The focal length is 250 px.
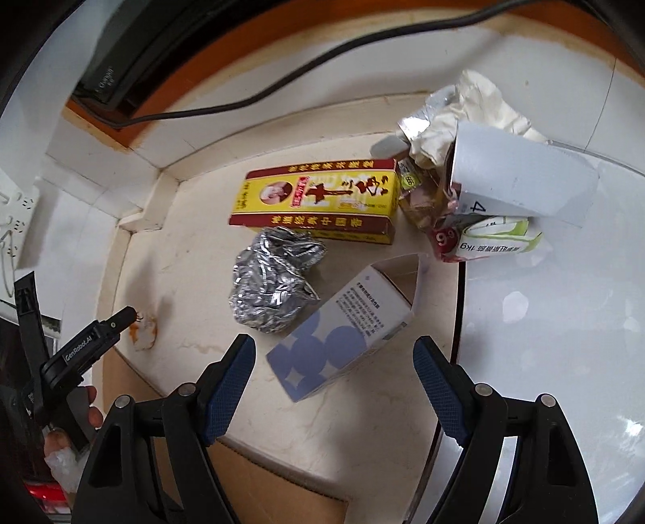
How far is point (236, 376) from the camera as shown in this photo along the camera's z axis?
8.5 cm

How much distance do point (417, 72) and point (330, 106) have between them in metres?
0.082

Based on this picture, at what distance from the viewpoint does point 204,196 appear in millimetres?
246

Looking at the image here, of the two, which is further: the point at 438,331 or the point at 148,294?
the point at 148,294

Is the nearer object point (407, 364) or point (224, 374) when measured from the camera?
point (224, 374)

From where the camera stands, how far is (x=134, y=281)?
28.0 centimetres

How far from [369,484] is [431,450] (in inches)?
1.75

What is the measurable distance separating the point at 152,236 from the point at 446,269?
0.360 meters

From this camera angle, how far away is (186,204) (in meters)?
0.261

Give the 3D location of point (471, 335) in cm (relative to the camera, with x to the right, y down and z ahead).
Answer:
(7.6, 3.3, 11.6)

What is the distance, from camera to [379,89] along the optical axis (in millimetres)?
154

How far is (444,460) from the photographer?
0.100 m

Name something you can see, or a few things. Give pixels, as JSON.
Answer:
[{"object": "black cable", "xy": [281, 84]}, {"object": "green-and-white bag", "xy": [496, 238]}, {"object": "white card", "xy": [520, 173]}, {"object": "foil ball", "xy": [274, 282]}]

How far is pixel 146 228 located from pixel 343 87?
335 millimetres

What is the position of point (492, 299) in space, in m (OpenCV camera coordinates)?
(0.089, 0.014, 0.117)

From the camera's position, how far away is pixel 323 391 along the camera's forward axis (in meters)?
0.139

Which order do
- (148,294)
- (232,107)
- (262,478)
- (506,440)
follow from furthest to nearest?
1. (148,294)
2. (232,107)
3. (262,478)
4. (506,440)

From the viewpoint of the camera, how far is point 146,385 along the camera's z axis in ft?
0.701
